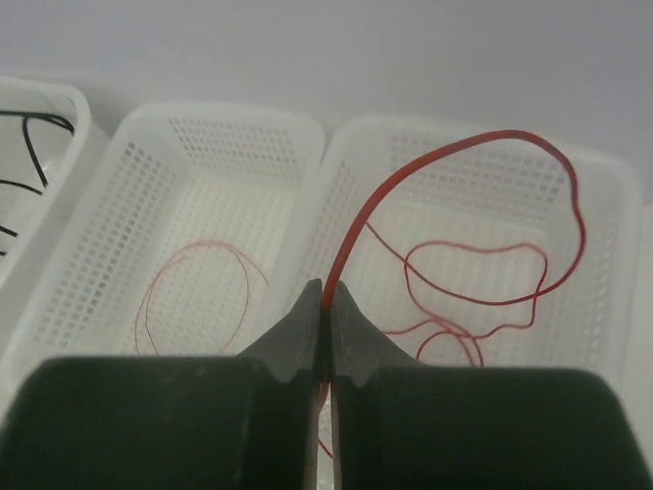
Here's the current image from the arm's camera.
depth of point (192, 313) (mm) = 475
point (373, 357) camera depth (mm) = 82
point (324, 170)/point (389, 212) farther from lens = point (389, 212)
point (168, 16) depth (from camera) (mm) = 348
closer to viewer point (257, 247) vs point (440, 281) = point (440, 281)
